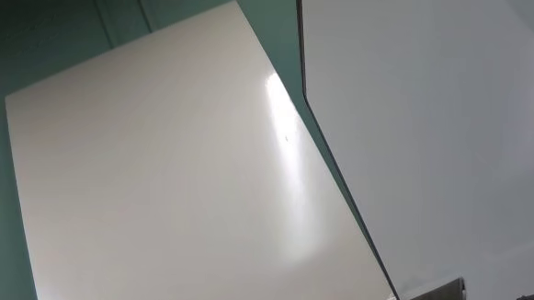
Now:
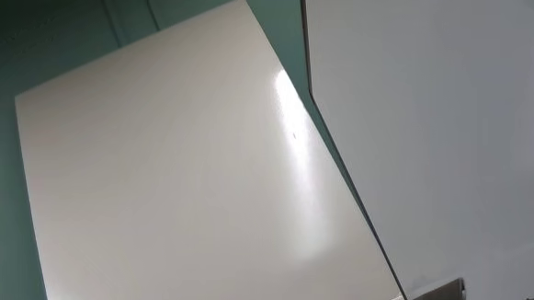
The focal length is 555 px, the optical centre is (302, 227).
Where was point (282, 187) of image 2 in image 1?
[274, 189]
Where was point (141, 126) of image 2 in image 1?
[132, 128]
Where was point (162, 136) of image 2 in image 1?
[154, 138]
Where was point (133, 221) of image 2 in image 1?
[125, 223]
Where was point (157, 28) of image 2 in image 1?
[150, 29]
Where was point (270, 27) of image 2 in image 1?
[262, 30]
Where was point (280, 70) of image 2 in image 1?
[272, 73]
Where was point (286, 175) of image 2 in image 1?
[278, 177]
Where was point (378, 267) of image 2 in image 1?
[369, 269]
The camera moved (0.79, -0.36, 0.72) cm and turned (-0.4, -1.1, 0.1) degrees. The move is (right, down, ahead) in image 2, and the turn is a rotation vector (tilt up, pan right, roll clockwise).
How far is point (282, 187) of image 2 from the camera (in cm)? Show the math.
In image 1: (274, 189)
Lens distortion: small
Without the rotation = (274, 189) rotated by (0.4, 1.1, -0.1) degrees = (285, 185)
Shift in x = 285 - 282 = 3 px, too small to triangulate
Depth by eye ≈ 143.1 cm
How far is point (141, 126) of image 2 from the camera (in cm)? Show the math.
In image 1: (132, 128)
Lens distortion: small
Without the rotation = (132, 128) rotated by (0.4, 1.1, -0.1) degrees = (143, 125)
Shift in x = 143 - 141 = 2 px, too small to triangulate
Depth by eye ≈ 160.2 cm
